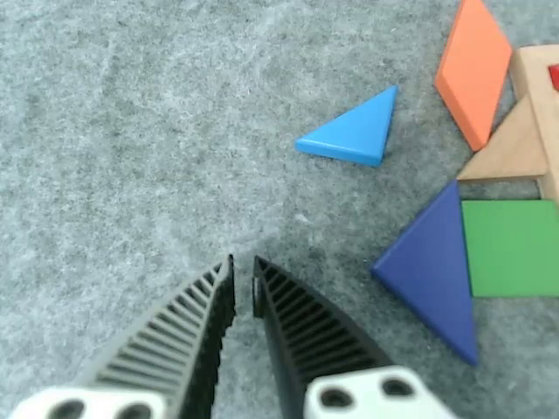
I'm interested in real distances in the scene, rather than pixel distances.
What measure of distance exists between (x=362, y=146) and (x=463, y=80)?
48mm

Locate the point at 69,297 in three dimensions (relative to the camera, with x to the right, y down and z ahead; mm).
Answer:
(-78, 36, 154)

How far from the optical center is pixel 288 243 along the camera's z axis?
156 mm

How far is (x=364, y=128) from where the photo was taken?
15.5cm

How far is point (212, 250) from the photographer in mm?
156

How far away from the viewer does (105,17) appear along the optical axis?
176 millimetres

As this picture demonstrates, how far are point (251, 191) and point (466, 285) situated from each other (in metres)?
0.086

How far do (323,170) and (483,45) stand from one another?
0.081 metres

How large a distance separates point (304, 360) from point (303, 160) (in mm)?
93

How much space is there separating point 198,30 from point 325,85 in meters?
0.060

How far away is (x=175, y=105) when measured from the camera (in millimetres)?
168

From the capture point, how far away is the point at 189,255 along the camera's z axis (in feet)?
0.511

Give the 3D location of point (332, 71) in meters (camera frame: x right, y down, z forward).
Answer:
(0.026, -0.057, 0.169)

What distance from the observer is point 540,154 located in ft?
0.493

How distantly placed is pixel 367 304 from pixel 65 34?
171 millimetres

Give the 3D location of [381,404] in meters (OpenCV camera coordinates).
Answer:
(0.019, 0.034, 0.068)

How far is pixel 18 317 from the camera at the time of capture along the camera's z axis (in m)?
0.153

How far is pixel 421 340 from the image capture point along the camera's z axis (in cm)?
14.8
